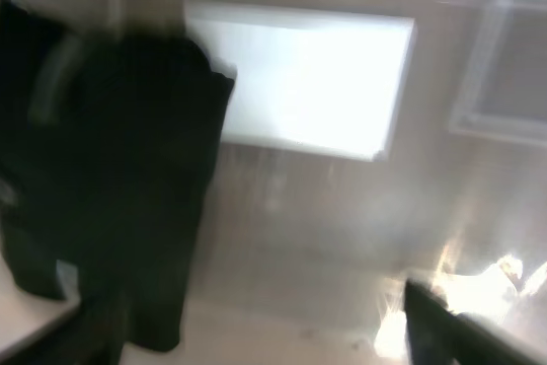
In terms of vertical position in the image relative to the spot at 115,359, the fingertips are further up.
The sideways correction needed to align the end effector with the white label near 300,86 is 1.1 in to the right.
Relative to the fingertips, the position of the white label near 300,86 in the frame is higher.
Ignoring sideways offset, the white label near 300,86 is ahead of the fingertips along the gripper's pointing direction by 4.6 in.
